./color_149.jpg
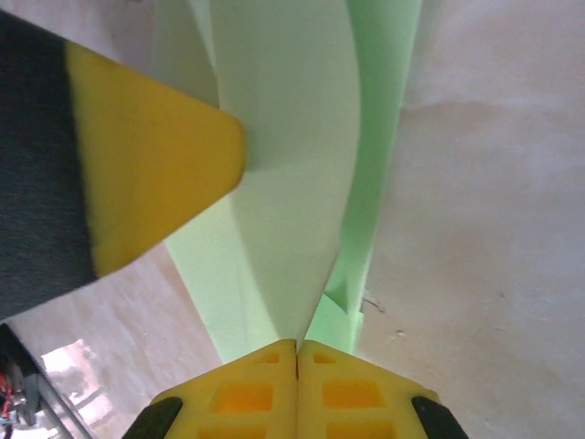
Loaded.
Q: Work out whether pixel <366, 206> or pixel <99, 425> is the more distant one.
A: pixel <99, 425>
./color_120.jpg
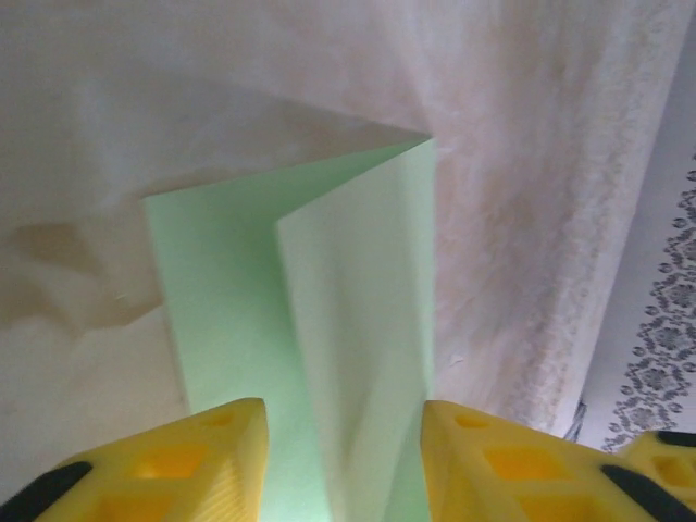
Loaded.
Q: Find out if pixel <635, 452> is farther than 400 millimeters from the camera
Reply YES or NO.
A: NO
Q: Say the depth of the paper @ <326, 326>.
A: 124 millimeters
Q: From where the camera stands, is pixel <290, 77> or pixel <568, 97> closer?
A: pixel <290, 77>
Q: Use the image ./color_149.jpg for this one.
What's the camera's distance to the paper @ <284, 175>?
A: 102 millimeters
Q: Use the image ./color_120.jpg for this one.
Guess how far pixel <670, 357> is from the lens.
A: 556 millimeters
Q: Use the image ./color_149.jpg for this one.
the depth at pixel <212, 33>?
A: 109 millimeters
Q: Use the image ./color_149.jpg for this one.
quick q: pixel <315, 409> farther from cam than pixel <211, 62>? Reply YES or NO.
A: NO
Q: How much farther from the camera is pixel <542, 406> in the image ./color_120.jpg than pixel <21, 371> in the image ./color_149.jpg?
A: 83 millimeters
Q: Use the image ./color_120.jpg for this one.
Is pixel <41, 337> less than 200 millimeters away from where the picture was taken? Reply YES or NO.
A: YES
